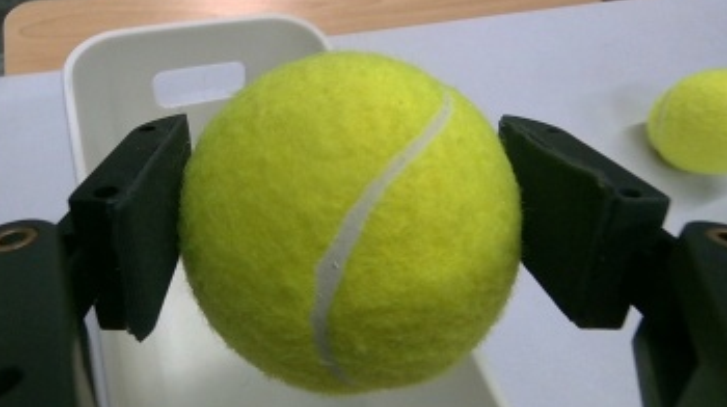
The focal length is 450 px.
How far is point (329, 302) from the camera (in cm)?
7.5
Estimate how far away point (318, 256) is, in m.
0.07
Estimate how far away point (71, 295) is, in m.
0.06
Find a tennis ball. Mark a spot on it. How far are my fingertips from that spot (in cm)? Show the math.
Where the fingertips would meet: pixel (333, 165), depth ≈ 10.8 cm
Tennis ball: pixel (352, 210), depth ≈ 7.4 cm
Ahead = object depth − fingertip depth = 7.4 − 10.8 = -3.4 cm
Right of the fingertips ≈ 0.2 cm
Down from the fingertips ≈ 0.9 cm
Total distance = √(ahead² + right² + down²) = √((-3.4)² + 0.2² + 0.9²) = 3.5 cm
